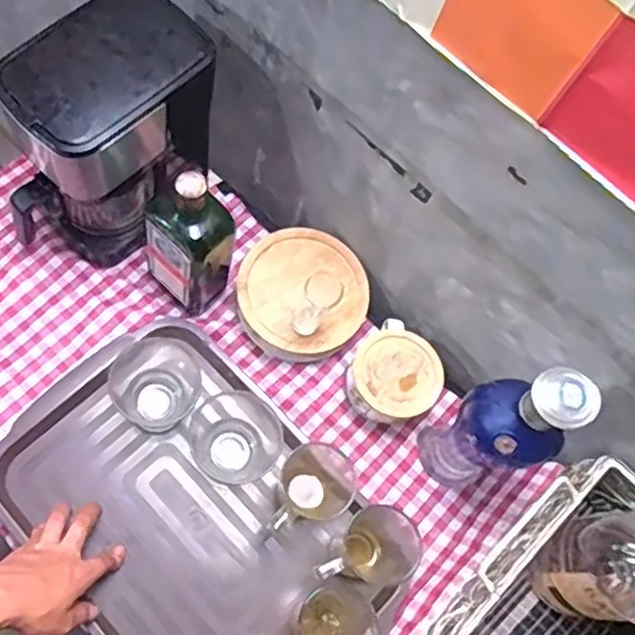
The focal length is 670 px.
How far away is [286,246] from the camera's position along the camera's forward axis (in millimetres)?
801

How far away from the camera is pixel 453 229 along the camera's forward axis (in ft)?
2.20

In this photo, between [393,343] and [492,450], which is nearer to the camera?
[492,450]

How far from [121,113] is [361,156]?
0.795 ft

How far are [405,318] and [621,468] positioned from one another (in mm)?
268

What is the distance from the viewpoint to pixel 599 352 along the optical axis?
635 millimetres

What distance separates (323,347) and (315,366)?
37mm

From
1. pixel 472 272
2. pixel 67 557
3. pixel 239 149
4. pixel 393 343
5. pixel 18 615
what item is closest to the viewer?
pixel 18 615

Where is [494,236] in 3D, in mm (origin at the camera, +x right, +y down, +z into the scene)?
(155, -72, 627)

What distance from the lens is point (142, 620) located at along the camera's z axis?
2.207ft

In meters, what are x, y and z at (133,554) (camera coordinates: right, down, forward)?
(-0.197, 0.254, 0.693)

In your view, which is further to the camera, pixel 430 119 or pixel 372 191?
pixel 372 191

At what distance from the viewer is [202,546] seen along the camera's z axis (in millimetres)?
713

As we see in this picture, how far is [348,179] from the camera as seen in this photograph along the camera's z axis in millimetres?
735

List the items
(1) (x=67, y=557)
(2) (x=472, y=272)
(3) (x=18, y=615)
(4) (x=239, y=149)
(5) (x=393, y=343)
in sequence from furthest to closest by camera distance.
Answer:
(4) (x=239, y=149) > (5) (x=393, y=343) > (2) (x=472, y=272) > (1) (x=67, y=557) > (3) (x=18, y=615)

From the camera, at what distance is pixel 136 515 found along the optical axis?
0.71 m

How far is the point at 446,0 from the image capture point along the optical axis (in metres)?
0.51

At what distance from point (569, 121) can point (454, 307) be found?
0.27m

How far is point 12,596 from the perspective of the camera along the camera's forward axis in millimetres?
530

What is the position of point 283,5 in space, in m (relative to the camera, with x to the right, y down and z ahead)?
(-0.033, -0.290, 0.628)

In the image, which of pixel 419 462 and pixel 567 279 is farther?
pixel 419 462

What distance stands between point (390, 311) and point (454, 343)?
8.1cm

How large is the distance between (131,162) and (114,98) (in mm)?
69
